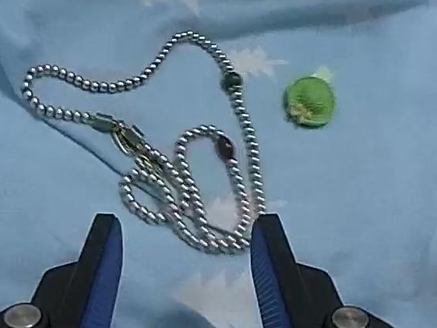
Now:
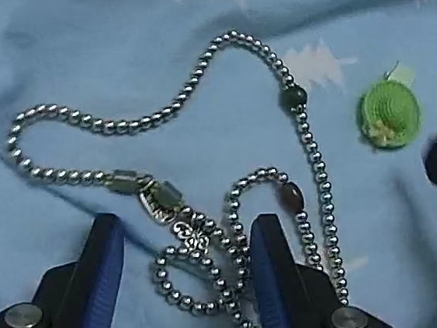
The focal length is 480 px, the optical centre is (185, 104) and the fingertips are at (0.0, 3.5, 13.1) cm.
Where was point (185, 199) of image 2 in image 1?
[146, 139]
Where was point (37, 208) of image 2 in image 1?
[40, 134]
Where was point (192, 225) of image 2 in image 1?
[149, 158]
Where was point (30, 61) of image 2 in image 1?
[41, 34]
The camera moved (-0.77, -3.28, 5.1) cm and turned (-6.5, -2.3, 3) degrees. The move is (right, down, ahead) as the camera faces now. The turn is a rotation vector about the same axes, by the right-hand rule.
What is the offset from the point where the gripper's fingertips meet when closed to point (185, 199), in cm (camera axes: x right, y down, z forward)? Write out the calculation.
Match in image 1: (146, 139)
Lens distortion: small
Without the rotation = (146, 139) rotated by (6.5, 2.3, -3) degrees = (166, 86)
Parallax in y = 86 - 199 = -113 px
Pixels from centre = 86 - 104 = -18 px
Depth = (focal length · move down - pixels from centre · move ahead) / parallax = (480 · (-3.28) - (-18) · 5.1) / (-113) = (-1574.4 - (-91.8)) / (-113) = -1482.6 / (-113) = 13.1 cm
Right of the camera = (x - centre x) · depth / focal length = (185 - 185) · 13.1 / 480 = 0.0 cm
Down from the camera = (y - centre y) · depth / focal length = (199 - 104) · 13.1 / 480 = 2.6 cm
Offset = (right, down, depth) - fingertips = (0.0, 2.6, 13.1) - (0.0, 3.5, 13.1) = (0.0, -0.9, 0.0) cm
Would the fingertips close on that exact spot? yes
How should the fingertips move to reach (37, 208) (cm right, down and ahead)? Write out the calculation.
Match in image 1: (40, 134)
Lens distortion: large, but it mostly cancels out here
Without the rotation = (40, 134) rotated by (6.5, 2.3, -3) degrees = (61, 86)
Parallax in y = 86 - 208 = -122 px
Pixels from centre = 86 - 104 = -18 px
Depth = (focal length · move down - pixels from centre · move ahead) / parallax = (480 · (-3.28) - (-18) · 5.1) / (-122) = (-1574.4 - (-91.8)) / (-122) = -1482.6 / (-122) = 12.2 cm
Right of the camera ≈ -3.9 cm
Down from the camera ≈ 2.7 cm
Offset = (right, down, depth) - fingertips = (-3.9, 2.7, 12.2) - (0.0, 3.5, 13.1) = (-3.9, -0.8, -0.9) cm
Would the fingertips close on that exact spot? maybe
